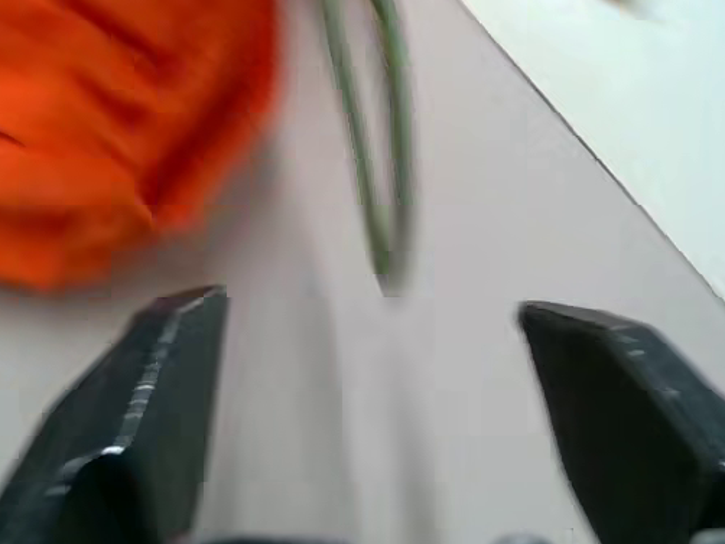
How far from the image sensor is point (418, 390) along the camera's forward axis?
194 millimetres

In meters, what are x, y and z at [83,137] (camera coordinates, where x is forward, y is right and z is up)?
(0.168, -0.085, 0.041)

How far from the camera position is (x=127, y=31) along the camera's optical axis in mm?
177

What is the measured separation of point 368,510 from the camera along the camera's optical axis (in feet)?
0.552

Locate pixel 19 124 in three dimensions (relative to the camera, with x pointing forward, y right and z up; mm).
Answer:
(163, -101, 44)

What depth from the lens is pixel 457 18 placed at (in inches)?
12.77

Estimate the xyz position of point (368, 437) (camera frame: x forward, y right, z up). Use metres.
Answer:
(0.179, 0.002, -0.052)

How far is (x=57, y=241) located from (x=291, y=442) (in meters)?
0.087

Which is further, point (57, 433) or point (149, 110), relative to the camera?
point (149, 110)

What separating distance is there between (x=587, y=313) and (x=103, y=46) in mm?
170

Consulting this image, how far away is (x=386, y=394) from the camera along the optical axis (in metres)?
0.189

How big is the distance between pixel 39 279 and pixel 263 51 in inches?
4.29

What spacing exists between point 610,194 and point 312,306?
7.96 inches

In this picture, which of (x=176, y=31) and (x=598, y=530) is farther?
(x=176, y=31)

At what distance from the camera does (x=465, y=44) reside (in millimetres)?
318

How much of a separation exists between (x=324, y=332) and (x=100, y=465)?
13.5cm

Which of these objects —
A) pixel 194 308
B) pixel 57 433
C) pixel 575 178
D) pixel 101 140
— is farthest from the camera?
pixel 575 178

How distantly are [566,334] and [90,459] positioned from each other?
0.214 feet

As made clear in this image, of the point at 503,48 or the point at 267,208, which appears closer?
the point at 267,208

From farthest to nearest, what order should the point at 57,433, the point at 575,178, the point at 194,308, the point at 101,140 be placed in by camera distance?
the point at 575,178 → the point at 101,140 → the point at 194,308 → the point at 57,433

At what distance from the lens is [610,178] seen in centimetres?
32.3

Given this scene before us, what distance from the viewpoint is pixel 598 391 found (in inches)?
3.00

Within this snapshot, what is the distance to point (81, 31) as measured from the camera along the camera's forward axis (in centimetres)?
18.0
